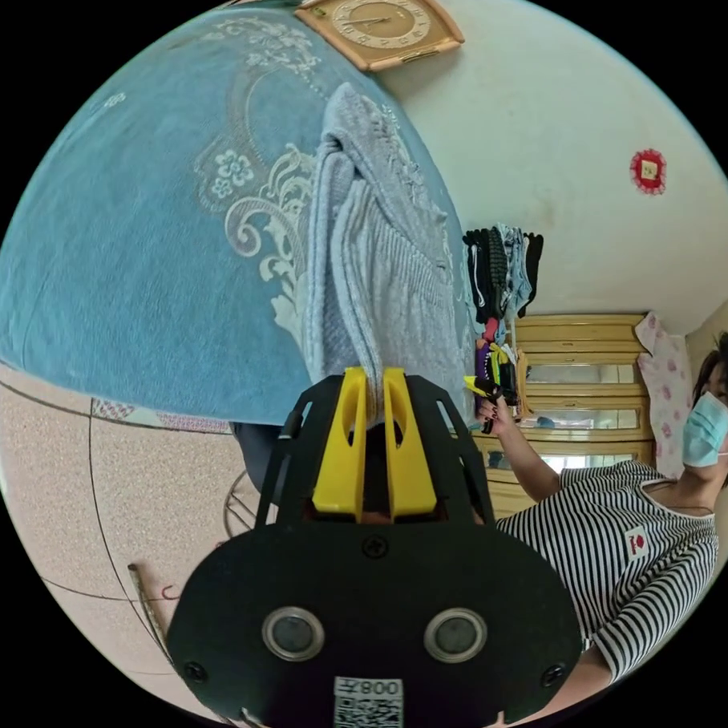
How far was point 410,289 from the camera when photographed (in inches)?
17.99

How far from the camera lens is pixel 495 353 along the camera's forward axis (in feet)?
4.159

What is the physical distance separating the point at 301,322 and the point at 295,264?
6.8 centimetres

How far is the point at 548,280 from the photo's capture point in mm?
1430

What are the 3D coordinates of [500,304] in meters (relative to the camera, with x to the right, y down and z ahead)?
(0.787, -0.356, 1.131)

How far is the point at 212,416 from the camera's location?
18.9 cm

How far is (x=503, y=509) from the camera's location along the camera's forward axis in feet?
5.474

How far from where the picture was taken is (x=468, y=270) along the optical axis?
1.137 metres

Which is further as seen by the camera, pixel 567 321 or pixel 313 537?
pixel 567 321

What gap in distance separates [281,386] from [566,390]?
2.518m

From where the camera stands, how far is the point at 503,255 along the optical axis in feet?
3.309

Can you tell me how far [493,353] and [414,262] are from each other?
1083 millimetres

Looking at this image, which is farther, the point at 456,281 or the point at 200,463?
the point at 456,281

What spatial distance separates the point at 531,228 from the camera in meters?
1.027

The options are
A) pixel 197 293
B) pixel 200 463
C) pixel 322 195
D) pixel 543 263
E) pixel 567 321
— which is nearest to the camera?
pixel 197 293

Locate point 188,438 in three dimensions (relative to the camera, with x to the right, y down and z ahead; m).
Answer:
(-0.621, 0.249, 0.619)

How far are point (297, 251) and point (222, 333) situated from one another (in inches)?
5.20

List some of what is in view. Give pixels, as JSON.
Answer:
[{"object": "small red wall ornament", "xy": [649, 170]}, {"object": "speckled tan floor", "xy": [51, 467]}, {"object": "square tan wall clock", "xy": [380, 22]}, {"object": "gray ribbed long sleeve shirt", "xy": [380, 258]}]
